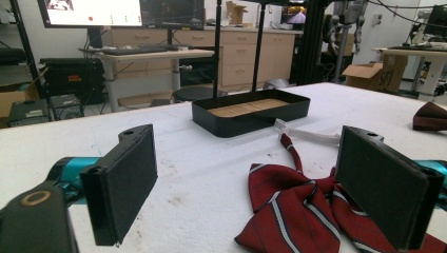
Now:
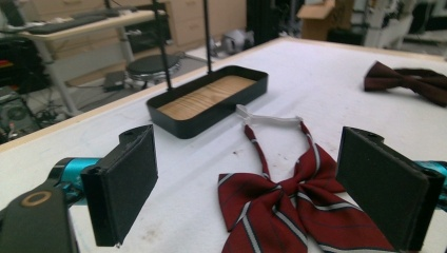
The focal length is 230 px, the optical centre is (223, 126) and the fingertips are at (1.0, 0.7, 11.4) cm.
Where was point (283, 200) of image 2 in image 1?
[316, 194]
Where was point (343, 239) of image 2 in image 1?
[381, 243]
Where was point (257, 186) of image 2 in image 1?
[290, 177]
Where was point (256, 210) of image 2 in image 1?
[287, 197]
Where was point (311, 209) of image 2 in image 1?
[347, 208]
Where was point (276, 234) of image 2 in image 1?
[306, 222]
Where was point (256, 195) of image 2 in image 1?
[288, 187]
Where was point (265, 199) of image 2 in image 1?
[296, 190]
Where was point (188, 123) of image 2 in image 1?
[227, 125]
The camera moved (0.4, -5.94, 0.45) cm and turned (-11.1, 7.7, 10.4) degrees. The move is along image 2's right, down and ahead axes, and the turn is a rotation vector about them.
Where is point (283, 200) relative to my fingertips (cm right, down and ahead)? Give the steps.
Match in image 1: (316, 194)
Lens distortion: small
Corrected for the turn = (316, 194) rotated by (11.1, -7.7, -10.4) degrees = (286, 132)
Shift in y = 132 - 200 = -68 px
Pixels from centre = 132 - 126 = 6 px
Depth = (focal length * move down - pixels from centre * move ahead) / shift = (230 * (-5.94) - 6 * 0.45) / (-68) = (-1366.2 - 2.7) / (-68) = -1368.9 / (-68) = 20.1 cm
Right of the camera = (x - centre x) * depth / focal length = (283 - 223) * 20.1 / 230 = 5.2 cm
Down from the camera = (y - centre y) * depth / focal length = (200 - 126) * 20.1 / 230 = 6.5 cm
Offset = (right, down, depth) - fingertips = (5.2, 6.5, 20.1) - (1.0, 0.7, 11.4) = (4.2, 5.8, 8.7) cm
Between the fingers? no
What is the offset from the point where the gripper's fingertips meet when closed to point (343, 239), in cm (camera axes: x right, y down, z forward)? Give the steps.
Match in image 1: (381, 243)
Lens distortion: small
Corrected for the turn = (381, 243) rotated by (11.1, -7.7, -10.4) degrees = (343, 162)
Shift in y = 162 - 239 = -77 px
Pixels from centre = 162 - 126 = 36 px
Depth = (focal length * move down - pixels from centre * move ahead) / shift = (230 * (-5.94) - 36 * 0.45) / (-77) = (-1366.2 - 16.2) / (-77) = -1382.4 / (-77) = 18.0 cm
Right of the camera = (x - centre x) * depth / focal length = (343 - 223) * 18.0 / 230 = 9.4 cm
Down from the camera = (y - centre y) * depth / focal length = (239 - 126) * 18.0 / 230 = 8.8 cm
Offset = (right, down, depth) - fingertips = (9.4, 8.8, 18.0) - (1.0, 0.7, 11.4) = (8.4, 8.1, 6.6) cm
Between the fingers? no
